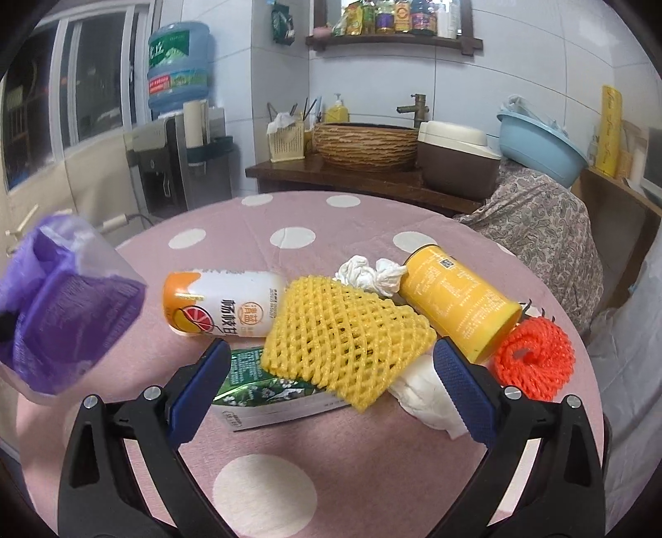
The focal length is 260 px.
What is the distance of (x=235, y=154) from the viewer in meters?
0.906

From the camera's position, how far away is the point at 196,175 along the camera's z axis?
0.798 metres

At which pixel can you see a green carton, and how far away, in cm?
[269,393], 13.5 cm

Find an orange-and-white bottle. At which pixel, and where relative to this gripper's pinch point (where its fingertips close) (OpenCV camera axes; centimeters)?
[224, 306], offset (-8.8, -0.4, 6.3)

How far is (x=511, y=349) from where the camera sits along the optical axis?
15.5 centimetres

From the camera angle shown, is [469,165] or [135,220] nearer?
[469,165]

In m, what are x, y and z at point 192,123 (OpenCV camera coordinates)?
(-0.461, -0.474, 0.653)

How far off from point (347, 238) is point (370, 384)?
0.279 m

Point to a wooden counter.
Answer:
(352,174)

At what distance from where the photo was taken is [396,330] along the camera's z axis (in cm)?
13.9

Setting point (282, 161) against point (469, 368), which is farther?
point (282, 161)

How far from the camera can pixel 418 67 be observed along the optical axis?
759 millimetres

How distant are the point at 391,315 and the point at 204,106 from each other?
2.861ft

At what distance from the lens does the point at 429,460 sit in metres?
0.131

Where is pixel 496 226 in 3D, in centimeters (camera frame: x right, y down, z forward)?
(43.0, -10.5, 55.7)

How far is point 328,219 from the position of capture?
1.438 feet

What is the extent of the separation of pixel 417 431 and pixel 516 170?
2.409ft

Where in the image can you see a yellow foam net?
(344, 331)

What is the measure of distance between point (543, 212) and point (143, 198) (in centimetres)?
146.3

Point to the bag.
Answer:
[62, 306]

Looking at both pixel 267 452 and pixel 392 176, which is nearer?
pixel 267 452

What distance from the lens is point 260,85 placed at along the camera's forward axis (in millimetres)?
750

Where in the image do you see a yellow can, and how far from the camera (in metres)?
(455, 302), 0.187 metres
